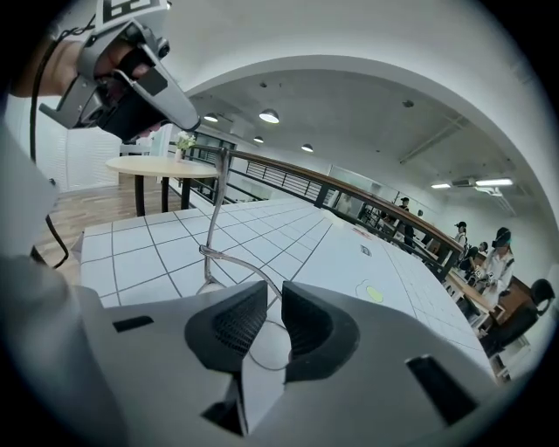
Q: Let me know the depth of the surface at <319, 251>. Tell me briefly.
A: The surface at <319, 251> has a depth from the camera of 0.331 meters.
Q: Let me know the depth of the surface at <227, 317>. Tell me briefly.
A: The surface at <227, 317> has a depth from the camera of 0.065 meters.
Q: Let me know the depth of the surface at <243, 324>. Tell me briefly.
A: The surface at <243, 324> has a depth from the camera of 0.069 meters.
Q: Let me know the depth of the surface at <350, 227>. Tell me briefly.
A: The surface at <350, 227> has a depth from the camera of 0.689 meters.
